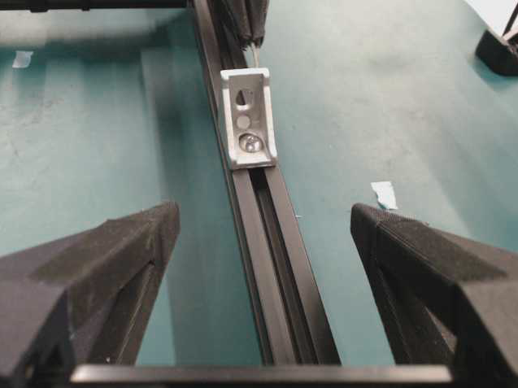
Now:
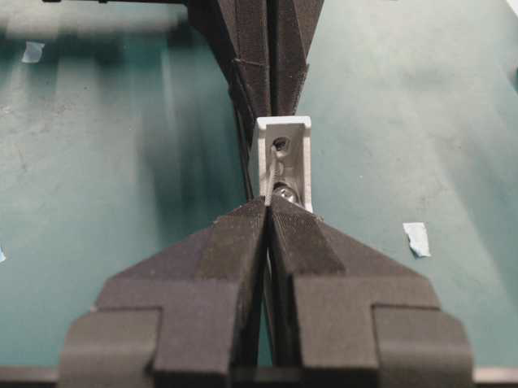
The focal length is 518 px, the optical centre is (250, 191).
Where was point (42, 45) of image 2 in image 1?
[31, 52]
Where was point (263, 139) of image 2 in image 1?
[226, 89]
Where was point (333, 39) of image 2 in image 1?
[301, 35]
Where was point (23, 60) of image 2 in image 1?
[13, 66]
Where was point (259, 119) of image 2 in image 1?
[221, 71]
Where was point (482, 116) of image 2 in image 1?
[443, 92]
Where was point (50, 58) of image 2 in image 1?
[38, 63]
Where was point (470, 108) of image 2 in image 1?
[431, 86]
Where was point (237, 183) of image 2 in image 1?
[214, 156]
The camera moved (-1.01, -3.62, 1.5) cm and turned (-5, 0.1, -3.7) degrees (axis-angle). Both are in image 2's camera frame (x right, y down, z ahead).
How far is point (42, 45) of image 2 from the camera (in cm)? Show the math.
Same point in image 1: (31, 52)
Lens distortion: small
Corrected for the turn = (31, 52) rotated by (5, -0.1, 3.7) degrees = (35, -12)
Disparity in y = -12 - 45 = -57 px
Pixels from centre = -12 - 191 = -203 px
Depth = (focal length * move down - pixels from centre * move ahead) / disparity = (518 * (-3.62) - (-203) * 1.5) / (-57) = (-1875.16 - (-304.5)) / (-57) = -1570.66 / (-57) = 27.6 cm
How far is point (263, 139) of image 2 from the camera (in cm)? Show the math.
Same point in image 1: (226, 89)
Lens distortion: small
Corrected for the turn = (226, 89) rotated by (5, -0.1, 3.7) degrees = (233, 40)
Disparity in y = 40 - 139 = -99 px
Pixels from centre = 40 - 191 = -151 px
Depth = (focal length * move down - pixels from centre * move ahead) / disparity = (518 * (-3.62) - (-151) * 1.5) / (-99) = (-1875.16 - (-226.5)) / (-99) = -1648.66 / (-99) = 16.7 cm
